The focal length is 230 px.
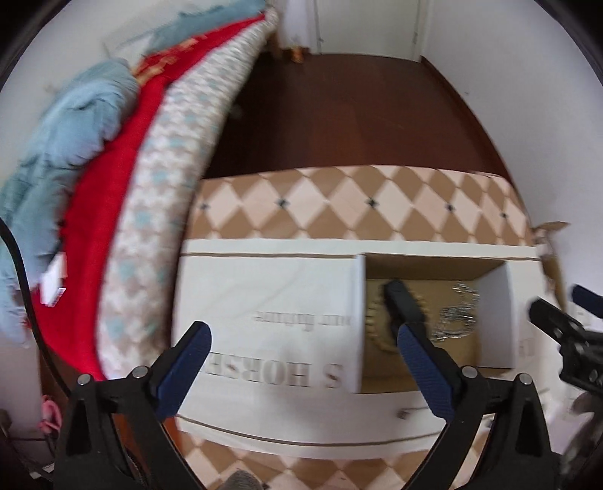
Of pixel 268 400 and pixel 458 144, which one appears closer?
pixel 268 400

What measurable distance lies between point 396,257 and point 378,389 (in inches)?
5.68

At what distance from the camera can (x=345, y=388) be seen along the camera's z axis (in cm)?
21.7

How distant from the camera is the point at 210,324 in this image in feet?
0.84

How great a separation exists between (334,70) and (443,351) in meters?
1.73

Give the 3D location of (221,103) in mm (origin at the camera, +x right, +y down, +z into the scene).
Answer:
(-211, -390, 472)

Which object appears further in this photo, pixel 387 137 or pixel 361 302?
pixel 387 137

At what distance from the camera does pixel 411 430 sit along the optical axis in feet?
0.61

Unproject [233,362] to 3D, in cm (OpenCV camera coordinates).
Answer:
(-8.0, 12.2, 23.7)

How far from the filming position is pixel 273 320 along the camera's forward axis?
0.25 m

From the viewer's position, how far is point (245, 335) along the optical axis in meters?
0.25

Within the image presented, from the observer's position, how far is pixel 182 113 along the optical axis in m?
0.40

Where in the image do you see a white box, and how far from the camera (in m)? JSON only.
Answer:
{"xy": [271, 302], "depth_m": 0.258}

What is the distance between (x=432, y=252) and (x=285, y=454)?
0.991ft

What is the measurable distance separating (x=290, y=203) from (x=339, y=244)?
0.284 feet

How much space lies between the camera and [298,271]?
0.27 metres

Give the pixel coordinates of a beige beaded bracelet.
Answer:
[372,330]

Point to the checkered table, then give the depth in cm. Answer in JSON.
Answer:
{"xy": [339, 204], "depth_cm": 29.4}

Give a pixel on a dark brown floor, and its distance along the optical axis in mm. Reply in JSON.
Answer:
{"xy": [339, 113], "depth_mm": 996}

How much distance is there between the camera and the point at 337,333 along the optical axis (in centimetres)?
24.0

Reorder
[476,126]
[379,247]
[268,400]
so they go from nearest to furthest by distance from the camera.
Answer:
[268,400] < [379,247] < [476,126]

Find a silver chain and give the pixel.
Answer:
[458,313]
